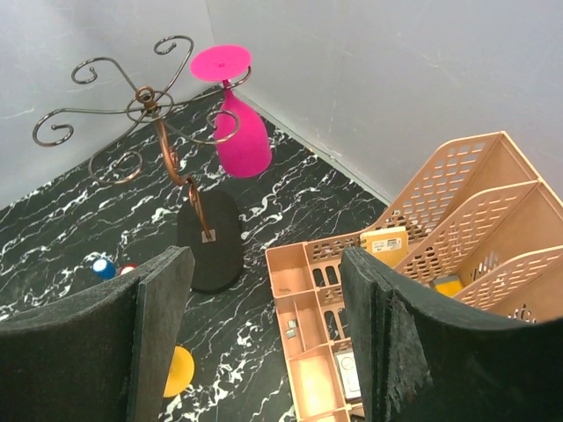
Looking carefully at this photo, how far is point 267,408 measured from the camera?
509 millimetres

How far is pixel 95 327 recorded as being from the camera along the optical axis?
0.074 m

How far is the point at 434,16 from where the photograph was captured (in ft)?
1.514

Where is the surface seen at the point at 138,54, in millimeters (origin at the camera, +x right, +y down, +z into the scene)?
(-327, -363, 781)

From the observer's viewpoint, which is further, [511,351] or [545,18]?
[545,18]

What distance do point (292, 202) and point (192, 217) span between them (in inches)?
8.03

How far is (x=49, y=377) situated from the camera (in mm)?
59

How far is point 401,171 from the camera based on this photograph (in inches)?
26.13

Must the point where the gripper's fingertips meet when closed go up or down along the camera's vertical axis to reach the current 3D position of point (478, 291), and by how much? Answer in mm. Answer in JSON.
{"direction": "down", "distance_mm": 75}

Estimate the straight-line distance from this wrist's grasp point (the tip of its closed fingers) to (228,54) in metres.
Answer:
0.354

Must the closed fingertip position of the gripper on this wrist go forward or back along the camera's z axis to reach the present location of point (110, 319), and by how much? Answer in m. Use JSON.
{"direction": "back", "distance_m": 0.069}

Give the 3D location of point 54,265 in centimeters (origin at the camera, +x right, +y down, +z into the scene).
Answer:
(-43.7, 9.7, 65.6)

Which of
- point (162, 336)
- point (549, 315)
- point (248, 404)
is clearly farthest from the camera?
point (248, 404)

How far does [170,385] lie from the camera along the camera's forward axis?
52.6 centimetres

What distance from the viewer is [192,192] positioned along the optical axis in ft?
1.798

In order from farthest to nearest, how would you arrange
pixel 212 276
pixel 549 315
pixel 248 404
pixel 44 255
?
pixel 44 255
pixel 212 276
pixel 248 404
pixel 549 315

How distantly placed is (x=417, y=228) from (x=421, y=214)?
1.84 inches

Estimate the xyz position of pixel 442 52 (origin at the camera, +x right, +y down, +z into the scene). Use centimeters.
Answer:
(22.4, -22.7, 48.0)

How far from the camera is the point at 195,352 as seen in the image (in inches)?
21.96

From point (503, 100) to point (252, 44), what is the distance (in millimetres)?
542

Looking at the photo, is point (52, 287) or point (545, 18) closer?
point (545, 18)

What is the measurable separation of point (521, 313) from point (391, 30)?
44.1cm

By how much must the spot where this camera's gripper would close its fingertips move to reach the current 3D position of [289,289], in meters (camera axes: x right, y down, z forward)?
(0.022, 0.115, 0.457)

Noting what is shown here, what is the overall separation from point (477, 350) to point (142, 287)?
0.084m

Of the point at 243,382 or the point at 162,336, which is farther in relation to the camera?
the point at 243,382

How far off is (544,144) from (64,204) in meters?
0.864

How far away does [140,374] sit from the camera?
0.098 m
